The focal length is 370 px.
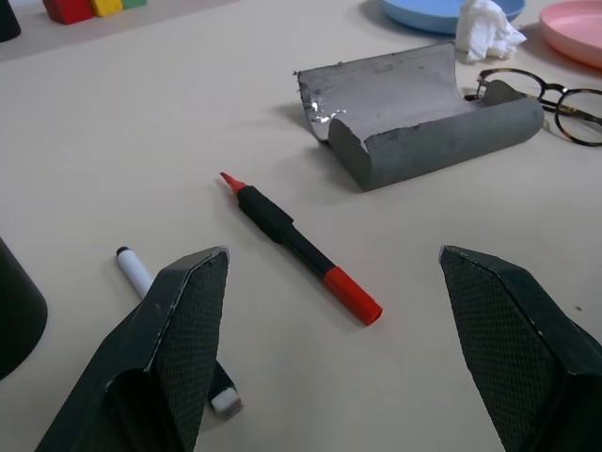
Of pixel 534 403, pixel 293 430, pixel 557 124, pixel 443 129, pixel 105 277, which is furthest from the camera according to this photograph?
pixel 557 124

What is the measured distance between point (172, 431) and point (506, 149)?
0.965ft

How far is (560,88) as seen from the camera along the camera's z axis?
0.337 m

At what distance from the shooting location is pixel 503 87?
292 mm

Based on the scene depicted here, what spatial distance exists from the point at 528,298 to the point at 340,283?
11.8 centimetres

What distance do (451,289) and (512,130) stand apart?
0.715 feet

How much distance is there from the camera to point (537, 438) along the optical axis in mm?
62

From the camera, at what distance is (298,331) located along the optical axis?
0.559 feet

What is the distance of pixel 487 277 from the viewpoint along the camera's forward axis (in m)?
0.078

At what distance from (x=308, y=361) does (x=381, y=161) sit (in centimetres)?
13.0

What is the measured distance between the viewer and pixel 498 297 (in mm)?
73

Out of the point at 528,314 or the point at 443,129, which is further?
the point at 443,129

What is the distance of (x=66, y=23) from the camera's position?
482mm

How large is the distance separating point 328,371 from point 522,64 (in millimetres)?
400

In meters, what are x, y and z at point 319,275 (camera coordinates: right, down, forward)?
(0.010, 0.023, 0.191)

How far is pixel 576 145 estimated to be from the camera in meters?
0.282

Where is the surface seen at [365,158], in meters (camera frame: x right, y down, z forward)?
(0.041, -0.044, 0.230)

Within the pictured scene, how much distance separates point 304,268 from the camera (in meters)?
0.197

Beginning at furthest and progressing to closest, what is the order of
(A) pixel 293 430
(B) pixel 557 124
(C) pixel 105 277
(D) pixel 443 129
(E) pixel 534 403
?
(B) pixel 557 124, (D) pixel 443 129, (C) pixel 105 277, (A) pixel 293 430, (E) pixel 534 403

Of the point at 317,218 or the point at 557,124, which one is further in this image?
the point at 557,124

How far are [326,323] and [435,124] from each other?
0.486ft

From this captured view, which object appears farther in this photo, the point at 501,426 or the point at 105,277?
the point at 105,277

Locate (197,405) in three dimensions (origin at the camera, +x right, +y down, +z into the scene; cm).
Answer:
(-2.0, 3.5, 7.3)
